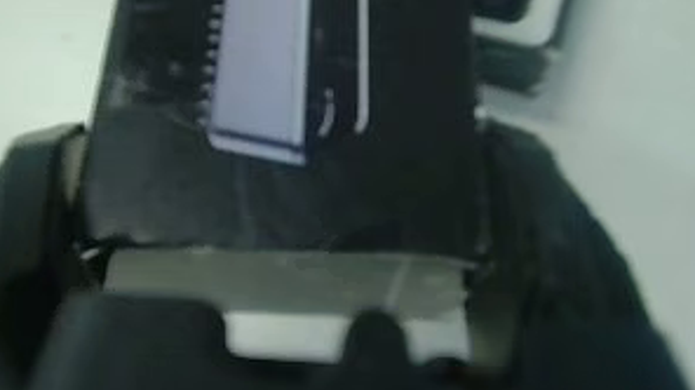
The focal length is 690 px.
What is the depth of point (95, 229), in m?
0.088
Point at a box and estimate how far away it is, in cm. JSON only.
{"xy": [285, 106], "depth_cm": 9.6}
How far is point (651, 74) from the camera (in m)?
0.192
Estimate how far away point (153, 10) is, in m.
0.104
